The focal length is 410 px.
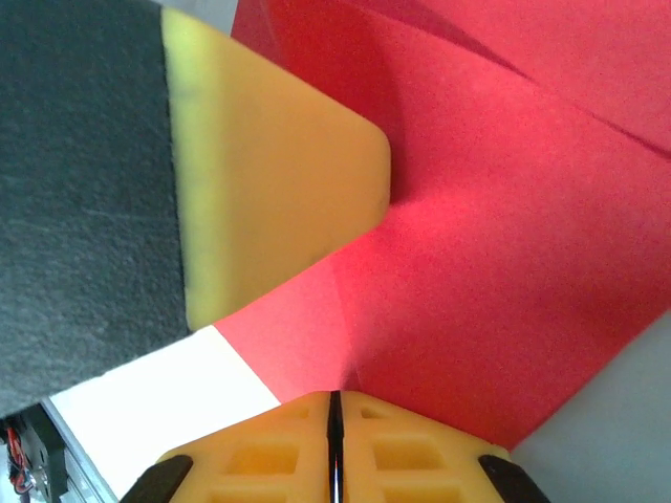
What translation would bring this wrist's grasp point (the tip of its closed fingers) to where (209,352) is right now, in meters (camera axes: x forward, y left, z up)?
(0.034, 0.040, 0.005)

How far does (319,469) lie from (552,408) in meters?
0.038

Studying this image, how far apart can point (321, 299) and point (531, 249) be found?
0.149ft

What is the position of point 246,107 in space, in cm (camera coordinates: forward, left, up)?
(4.5, 1.0, 1.6)

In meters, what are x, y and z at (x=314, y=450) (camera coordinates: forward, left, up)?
(0.065, 0.003, -0.031)

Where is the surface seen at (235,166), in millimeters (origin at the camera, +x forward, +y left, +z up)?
(46, 11, 10)

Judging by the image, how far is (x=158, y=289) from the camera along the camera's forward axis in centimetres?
4.5

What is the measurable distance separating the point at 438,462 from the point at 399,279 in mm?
32

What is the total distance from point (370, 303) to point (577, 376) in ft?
0.123

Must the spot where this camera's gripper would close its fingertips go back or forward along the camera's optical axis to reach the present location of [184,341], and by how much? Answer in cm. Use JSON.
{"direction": "forward", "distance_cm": 4.3}

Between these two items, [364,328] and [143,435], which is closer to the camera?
[364,328]

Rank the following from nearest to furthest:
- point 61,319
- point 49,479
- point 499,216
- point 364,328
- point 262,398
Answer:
point 61,319 → point 499,216 → point 364,328 → point 262,398 → point 49,479

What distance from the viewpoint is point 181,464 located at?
6.1 cm

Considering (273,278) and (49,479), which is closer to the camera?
(273,278)

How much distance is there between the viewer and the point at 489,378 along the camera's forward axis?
0.071 meters

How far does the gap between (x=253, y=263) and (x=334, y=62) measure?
47 millimetres

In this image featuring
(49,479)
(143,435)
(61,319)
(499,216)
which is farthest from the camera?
(49,479)

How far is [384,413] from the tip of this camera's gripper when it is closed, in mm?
18

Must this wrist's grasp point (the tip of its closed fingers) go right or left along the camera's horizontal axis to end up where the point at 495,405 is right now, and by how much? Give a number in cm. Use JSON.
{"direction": "right", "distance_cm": 2.7}

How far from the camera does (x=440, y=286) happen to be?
73 mm

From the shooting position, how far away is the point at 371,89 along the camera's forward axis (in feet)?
0.241

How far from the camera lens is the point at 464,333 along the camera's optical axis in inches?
2.82

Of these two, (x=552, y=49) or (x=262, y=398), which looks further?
(x=262, y=398)

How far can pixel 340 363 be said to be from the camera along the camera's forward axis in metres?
0.093

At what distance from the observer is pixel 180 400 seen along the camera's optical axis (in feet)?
0.483

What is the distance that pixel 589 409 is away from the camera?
0.061m

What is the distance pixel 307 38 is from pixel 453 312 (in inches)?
2.32
